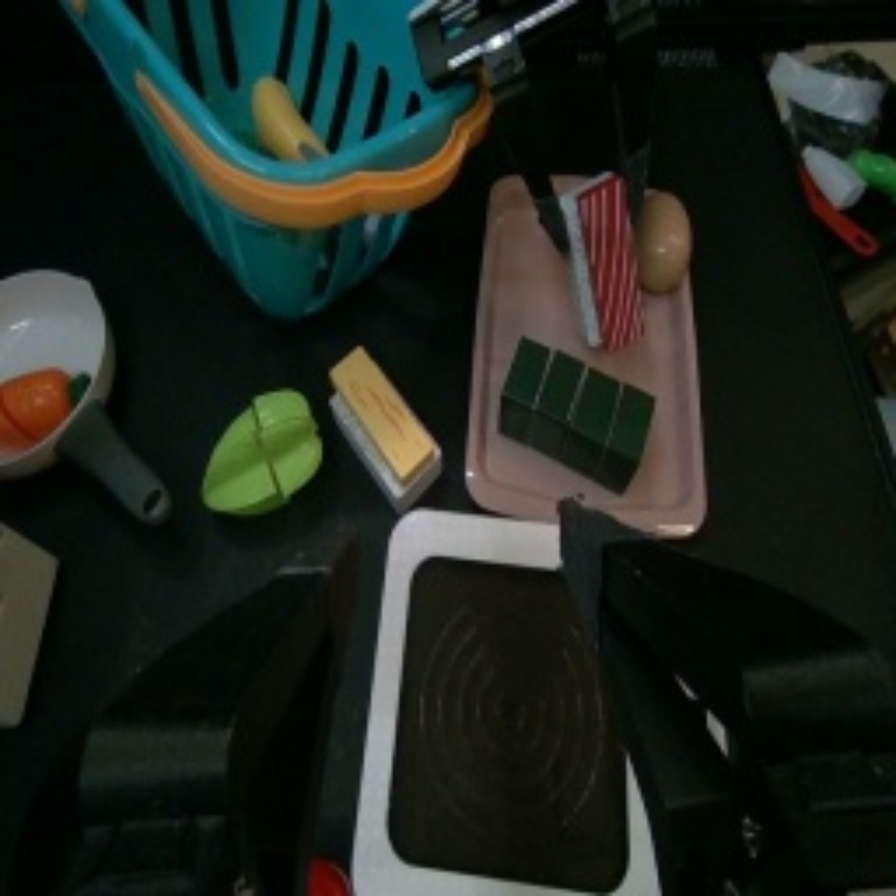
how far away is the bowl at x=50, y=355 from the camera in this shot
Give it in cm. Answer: 36.8 centimetres
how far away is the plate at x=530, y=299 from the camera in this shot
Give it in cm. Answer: 38.6 centimetres
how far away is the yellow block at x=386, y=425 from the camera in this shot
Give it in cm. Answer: 31.8 centimetres
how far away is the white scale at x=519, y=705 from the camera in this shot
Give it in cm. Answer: 26.4 centimetres
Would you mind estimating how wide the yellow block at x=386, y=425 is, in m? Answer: 0.037 metres
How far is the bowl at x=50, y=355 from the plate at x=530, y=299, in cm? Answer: 32.9 centimetres
